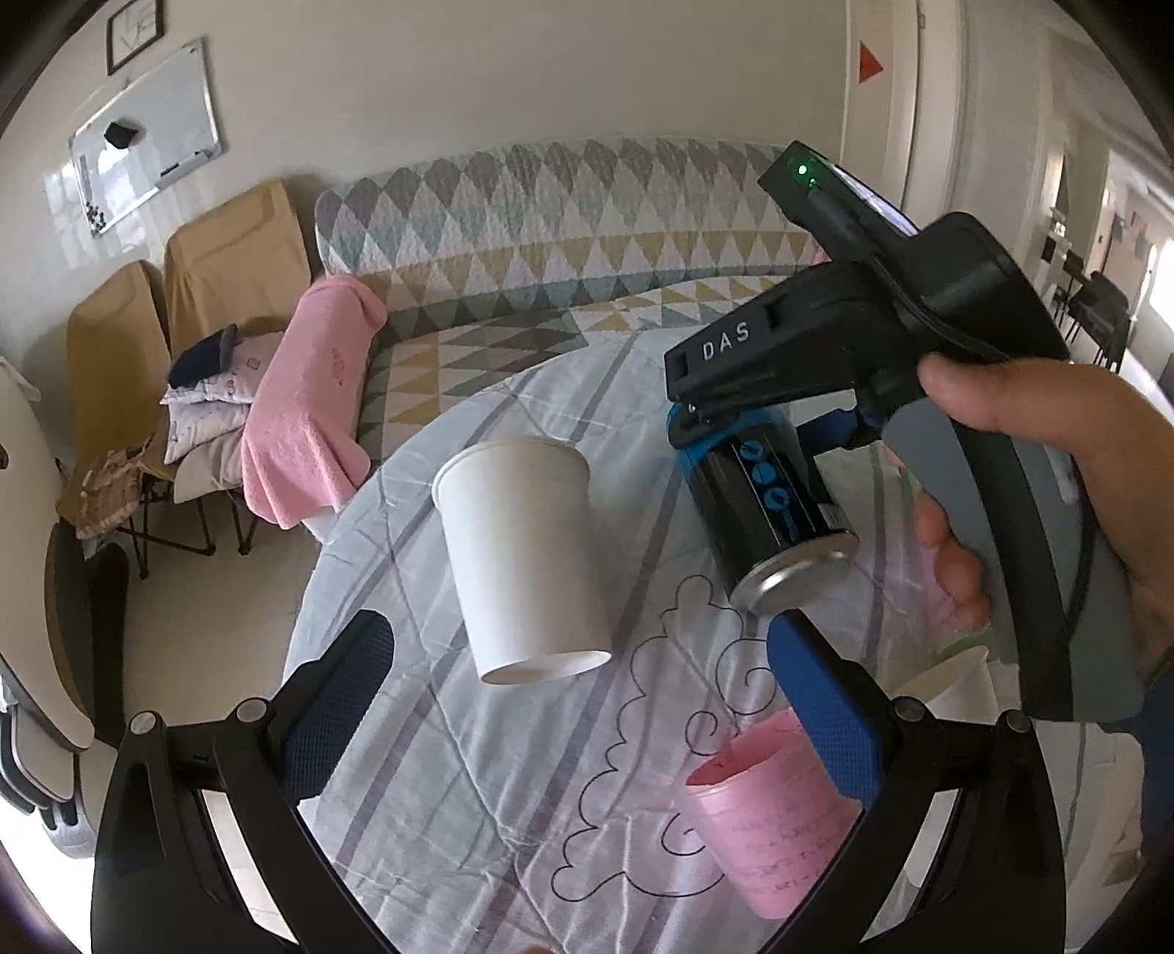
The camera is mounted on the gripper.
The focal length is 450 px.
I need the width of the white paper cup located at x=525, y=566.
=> 5.8 centimetres.
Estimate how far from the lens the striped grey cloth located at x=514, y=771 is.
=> 15.4 centimetres.
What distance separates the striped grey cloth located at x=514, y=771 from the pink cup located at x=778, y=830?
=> 10.5 centimetres.
